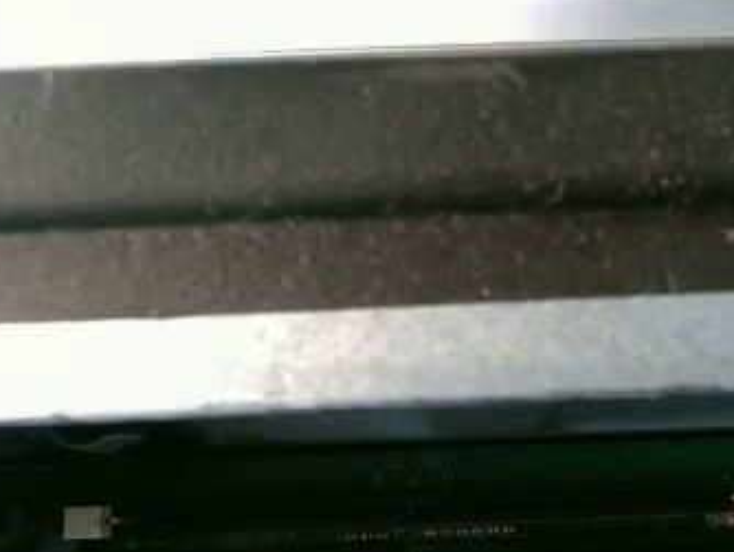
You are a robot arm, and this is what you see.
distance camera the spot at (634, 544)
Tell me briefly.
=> Looks like 7.0in.
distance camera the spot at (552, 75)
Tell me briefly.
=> Looks like 1.8in.
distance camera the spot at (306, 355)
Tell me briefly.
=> Looks like 1.8in.
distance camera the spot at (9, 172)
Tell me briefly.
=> Looks like 1.9in.
